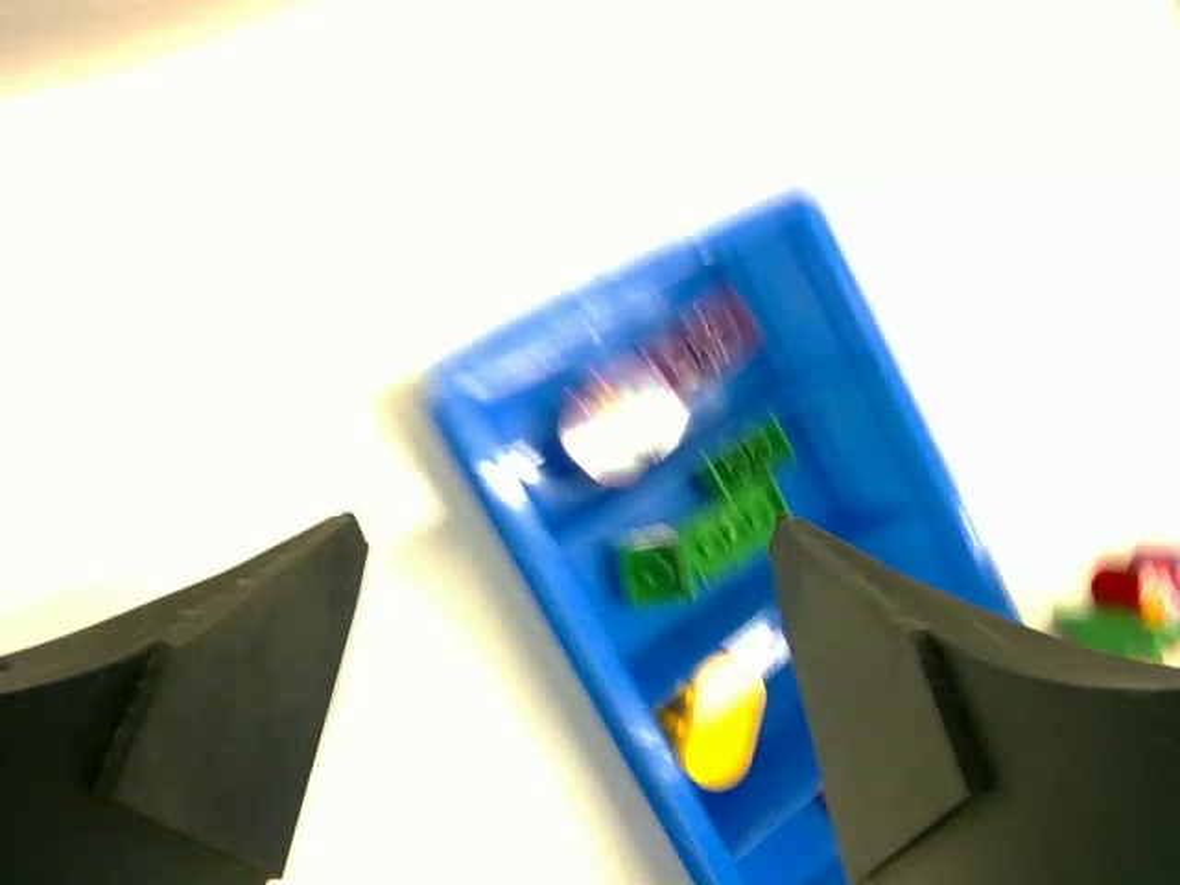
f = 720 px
Q: Swinging the camera left or right would put the tray at x=867, y=474 farther from the centre of view. Which is it?
A: left
Q: Moving the tray at x=867, y=474 which way, right or left, would make it more off-centre in the picture?
A: right
